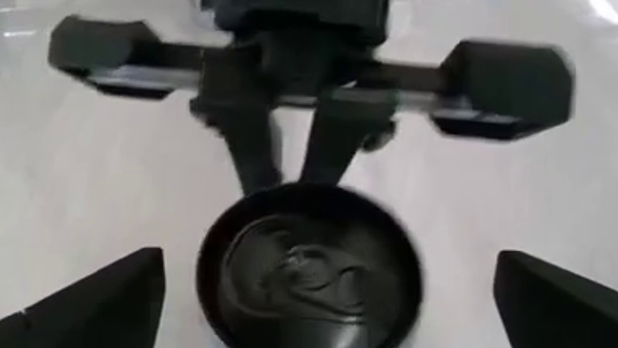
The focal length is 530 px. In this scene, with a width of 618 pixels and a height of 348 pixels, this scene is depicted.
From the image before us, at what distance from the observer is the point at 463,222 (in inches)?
13.33

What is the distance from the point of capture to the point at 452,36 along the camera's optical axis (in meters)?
0.484

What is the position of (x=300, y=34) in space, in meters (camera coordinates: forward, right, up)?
(0.182, -0.003, 0.048)

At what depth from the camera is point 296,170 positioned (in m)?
0.364

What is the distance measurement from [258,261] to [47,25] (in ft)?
1.501

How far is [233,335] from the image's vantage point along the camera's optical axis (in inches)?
4.27

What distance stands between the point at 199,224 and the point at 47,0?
33.3 cm

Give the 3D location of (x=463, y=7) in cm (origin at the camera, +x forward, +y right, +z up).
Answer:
(52.1, 15.1, 16.3)

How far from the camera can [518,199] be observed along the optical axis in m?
0.354

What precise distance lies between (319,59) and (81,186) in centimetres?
23.0

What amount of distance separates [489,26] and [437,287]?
11.72 inches

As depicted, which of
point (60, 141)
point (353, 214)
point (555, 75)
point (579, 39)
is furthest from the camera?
point (579, 39)

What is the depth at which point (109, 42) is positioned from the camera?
0.188 meters

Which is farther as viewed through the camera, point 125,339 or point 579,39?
point 579,39

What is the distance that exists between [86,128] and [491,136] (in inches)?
11.77

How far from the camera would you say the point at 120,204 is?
0.338 m

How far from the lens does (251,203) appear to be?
0.426 ft

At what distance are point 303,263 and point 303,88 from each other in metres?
0.086

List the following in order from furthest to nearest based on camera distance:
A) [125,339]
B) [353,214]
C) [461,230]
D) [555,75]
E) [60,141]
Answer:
1. [60,141]
2. [461,230]
3. [555,75]
4. [353,214]
5. [125,339]

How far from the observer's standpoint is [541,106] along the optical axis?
179mm

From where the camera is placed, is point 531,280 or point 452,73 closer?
point 531,280

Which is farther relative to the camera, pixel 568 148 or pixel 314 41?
pixel 568 148

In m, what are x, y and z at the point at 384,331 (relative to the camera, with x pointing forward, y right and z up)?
(0.111, 0.016, -0.033)
